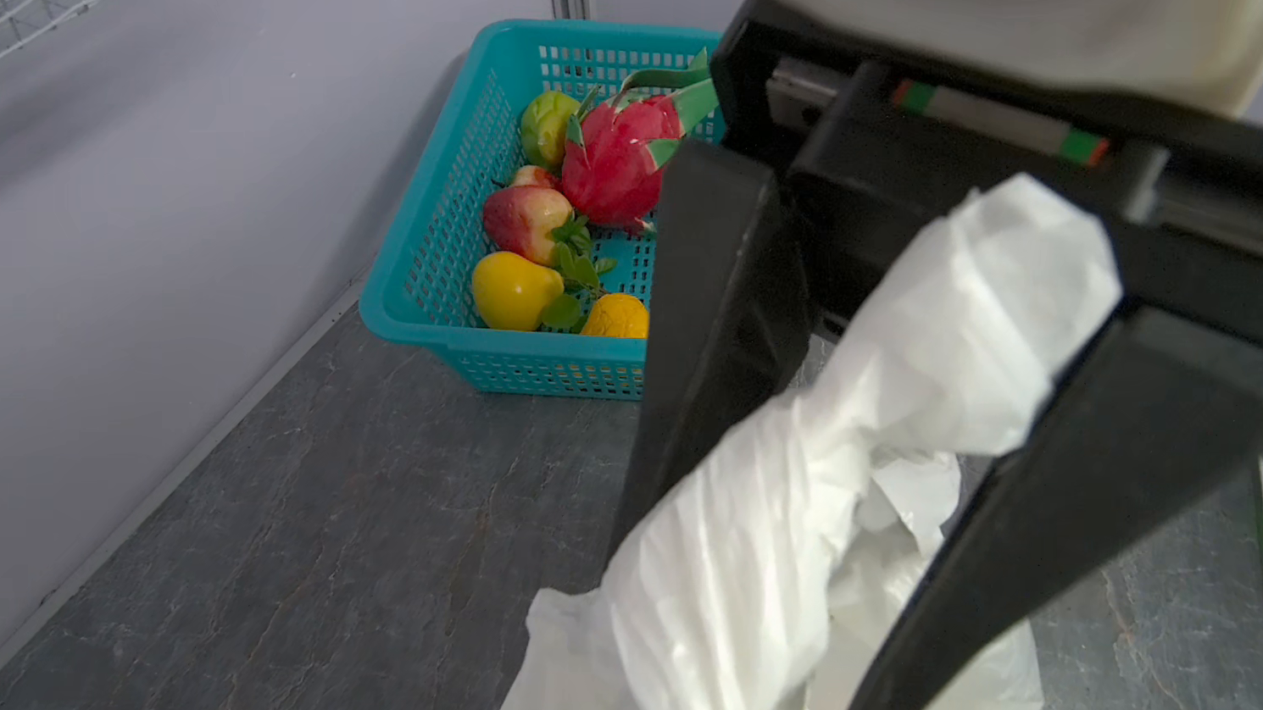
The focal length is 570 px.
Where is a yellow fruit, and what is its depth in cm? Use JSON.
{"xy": [516, 285], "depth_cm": 42.8}
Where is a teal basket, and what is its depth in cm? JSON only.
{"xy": [527, 56], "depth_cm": 52.9}
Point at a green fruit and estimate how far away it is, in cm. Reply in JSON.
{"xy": [544, 119], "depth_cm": 50.7}
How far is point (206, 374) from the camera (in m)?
0.42
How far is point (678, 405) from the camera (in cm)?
9.9
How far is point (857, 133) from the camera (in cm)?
8.9
